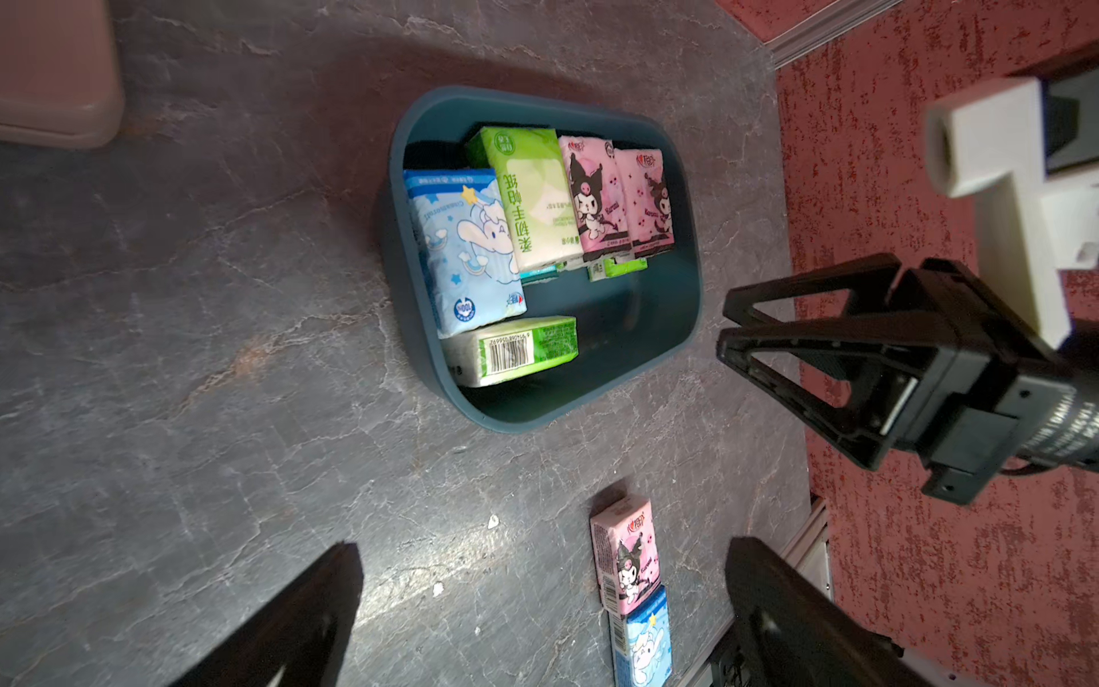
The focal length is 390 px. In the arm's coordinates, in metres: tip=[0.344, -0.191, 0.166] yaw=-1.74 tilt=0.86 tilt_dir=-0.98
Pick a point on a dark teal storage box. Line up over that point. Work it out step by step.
Dark teal storage box: pixel (600, 370)
Going straight down, the gripper lands at: (366, 457)
Gap right in the picture ≈ 0.138 m
Gap up in the picture ≈ 0.045 m
Picture right, in the arm's axes = (cos(yaw), sin(yaw)) = (cos(-1.74), sin(-1.74)) = (-0.168, -0.986)
Picture up, in the arm's axes = (-sin(yaw), cos(yaw)) = (0.986, -0.168)
Move = gap right × picture right + gap up × picture up = 0.138 × (-0.168, -0.986) + 0.045 × (0.986, -0.168) = (0.021, -0.144) m
Target = tip + move = (0.344, -0.191) + (0.021, -0.144) = (0.365, -0.335) m
Length of the move = √(0.021² + (-0.144)²) = 0.146 m
Lined up before the move (within 0.02 m)? 0.146 ≥ 0.02, so no
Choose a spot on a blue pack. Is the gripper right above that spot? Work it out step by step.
Blue pack: pixel (645, 647)
Going straight down, the gripper lands at: (366, 457)
Gap right in the picture ≈ 0.213 m
Gap up in the picture ≈ -0.167 m
Picture right, in the arm's axes = (cos(yaw), sin(yaw)) = (cos(-1.74), sin(-1.74)) = (-0.168, -0.986)
Picture up, in the arm's axes = (-sin(yaw), cos(yaw)) = (0.986, -0.168)
Move = gap right × picture right + gap up × picture up = 0.213 × (-0.168, -0.986) + (-0.167) × (0.986, -0.168) = (-0.200, -0.182) m
Target = tip + move = (0.344, -0.191) + (-0.200, -0.182) = (0.144, -0.373) m
Length of the move = √((-0.200)² + (-0.182)²) = 0.270 m
Lined up (within 0.02 m)? 0.270 ≥ 0.02, so no
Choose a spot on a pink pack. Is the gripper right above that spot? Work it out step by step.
Pink pack: pixel (627, 553)
Going straight down, the gripper lands at: (366, 457)
Gap right in the picture ≈ 0.190 m
Gap up in the picture ≈ -0.091 m
Picture right, in the arm's axes = (cos(yaw), sin(yaw)) = (cos(-1.74), sin(-1.74)) = (-0.168, -0.986)
Picture up, in the arm's axes = (-sin(yaw), cos(yaw)) = (0.986, -0.168)
Move = gap right × picture right + gap up × picture up = 0.190 × (-0.168, -0.986) + (-0.091) × (0.986, -0.168) = (-0.122, -0.172) m
Target = tip + move = (0.344, -0.191) + (-0.122, -0.172) = (0.222, -0.363) m
Length of the move = √((-0.122)² + (-0.172)²) = 0.211 m
Lined up (within 0.02 m)? 0.211 ≥ 0.02, so no
